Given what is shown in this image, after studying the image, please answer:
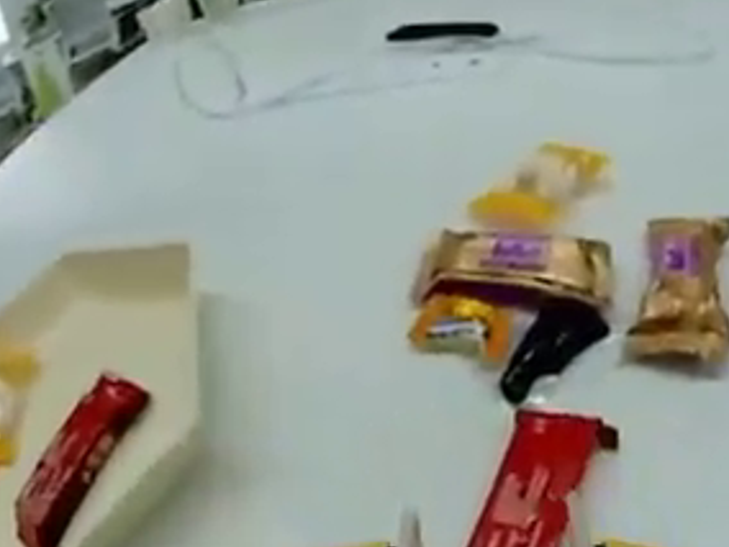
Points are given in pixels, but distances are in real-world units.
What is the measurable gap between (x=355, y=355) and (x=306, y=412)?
3.3 cm

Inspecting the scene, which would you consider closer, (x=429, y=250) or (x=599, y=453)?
(x=599, y=453)

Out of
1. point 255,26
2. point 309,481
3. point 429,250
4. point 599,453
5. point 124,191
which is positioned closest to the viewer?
point 599,453

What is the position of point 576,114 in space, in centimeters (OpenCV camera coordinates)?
(14.0, -11.1, 33.9)

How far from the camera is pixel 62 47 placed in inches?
120.98

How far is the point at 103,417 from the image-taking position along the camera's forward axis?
21.7 centimetres

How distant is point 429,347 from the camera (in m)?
0.220

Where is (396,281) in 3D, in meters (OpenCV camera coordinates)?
(0.015, 0.004, 0.256)

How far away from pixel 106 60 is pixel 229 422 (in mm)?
3946

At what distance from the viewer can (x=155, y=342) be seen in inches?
10.30

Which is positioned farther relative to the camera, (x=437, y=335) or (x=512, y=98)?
(x=512, y=98)

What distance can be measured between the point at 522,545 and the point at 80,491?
0.181 metres

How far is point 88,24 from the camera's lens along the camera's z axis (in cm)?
309.1

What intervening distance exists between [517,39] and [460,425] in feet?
1.367

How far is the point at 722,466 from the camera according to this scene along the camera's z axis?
14.3cm

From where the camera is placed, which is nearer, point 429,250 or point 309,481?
point 309,481

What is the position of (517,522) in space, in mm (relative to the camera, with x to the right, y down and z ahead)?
(42, 73, 141)

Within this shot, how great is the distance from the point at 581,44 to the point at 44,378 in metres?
0.494

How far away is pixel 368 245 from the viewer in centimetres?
28.3

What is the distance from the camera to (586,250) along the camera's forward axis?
0.705 feet

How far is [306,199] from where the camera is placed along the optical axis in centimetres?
33.5

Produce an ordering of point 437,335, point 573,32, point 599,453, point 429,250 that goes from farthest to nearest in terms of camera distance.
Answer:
point 573,32, point 429,250, point 437,335, point 599,453

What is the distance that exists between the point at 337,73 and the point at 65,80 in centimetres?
359.4
